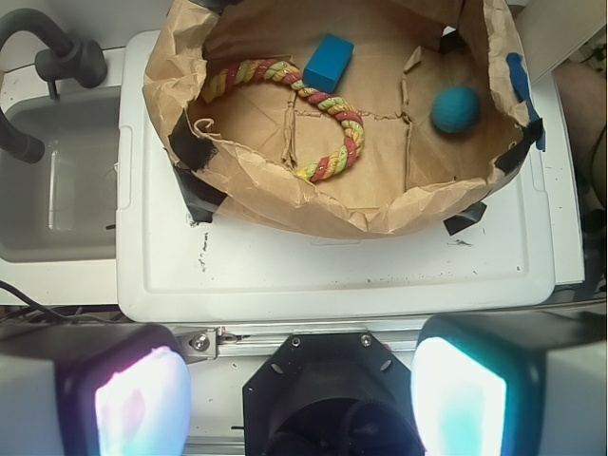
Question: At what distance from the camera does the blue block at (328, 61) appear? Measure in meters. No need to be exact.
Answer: About 0.27 meters from the camera.

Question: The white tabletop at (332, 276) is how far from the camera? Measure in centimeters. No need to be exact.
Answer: 28 centimeters.

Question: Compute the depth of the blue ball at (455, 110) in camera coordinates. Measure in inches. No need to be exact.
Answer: It's 10 inches away.

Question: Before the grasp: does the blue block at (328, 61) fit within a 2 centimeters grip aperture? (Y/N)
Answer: N

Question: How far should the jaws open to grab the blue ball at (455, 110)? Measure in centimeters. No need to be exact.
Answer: Roughly 4 centimeters.

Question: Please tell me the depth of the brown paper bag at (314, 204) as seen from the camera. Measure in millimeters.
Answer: The brown paper bag at (314, 204) sits about 163 millimeters away.

